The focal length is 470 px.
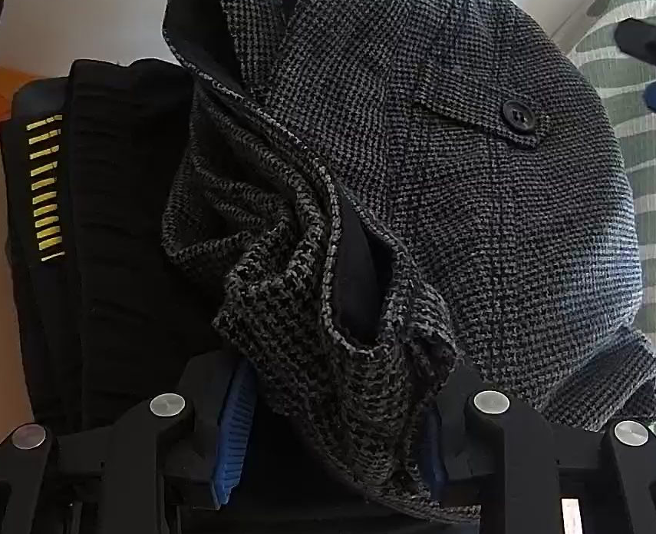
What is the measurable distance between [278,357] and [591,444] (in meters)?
0.07

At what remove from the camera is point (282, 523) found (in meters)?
0.11

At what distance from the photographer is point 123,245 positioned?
0.13m

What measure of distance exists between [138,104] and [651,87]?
267 millimetres

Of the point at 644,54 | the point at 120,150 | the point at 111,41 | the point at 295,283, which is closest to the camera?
the point at 295,283

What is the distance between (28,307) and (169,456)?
91 mm

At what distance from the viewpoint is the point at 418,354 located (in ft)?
0.30

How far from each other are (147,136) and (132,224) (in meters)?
0.04

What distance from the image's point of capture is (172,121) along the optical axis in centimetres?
15.7

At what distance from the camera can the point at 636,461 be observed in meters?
0.06

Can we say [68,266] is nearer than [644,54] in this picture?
Yes

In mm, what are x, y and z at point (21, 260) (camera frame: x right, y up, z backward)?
(-104, -2, -136)

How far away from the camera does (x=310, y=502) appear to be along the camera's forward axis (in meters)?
0.11

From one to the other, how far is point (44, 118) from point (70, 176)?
0.04m

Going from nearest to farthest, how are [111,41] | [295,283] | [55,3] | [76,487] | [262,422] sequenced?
[76,487] < [295,283] < [262,422] < [55,3] < [111,41]

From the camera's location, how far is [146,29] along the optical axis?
0.29 meters

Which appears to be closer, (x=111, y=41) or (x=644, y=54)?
(x=644, y=54)

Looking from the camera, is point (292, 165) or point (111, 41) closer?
point (292, 165)

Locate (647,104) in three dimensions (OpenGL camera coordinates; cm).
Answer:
(18.6, 8.5, -21.5)

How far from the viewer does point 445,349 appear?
92 mm

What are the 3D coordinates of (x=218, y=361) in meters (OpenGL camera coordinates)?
(-0.023, -0.020, -0.097)

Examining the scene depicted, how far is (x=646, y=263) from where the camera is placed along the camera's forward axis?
1.268ft

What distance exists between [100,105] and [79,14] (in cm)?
17.6
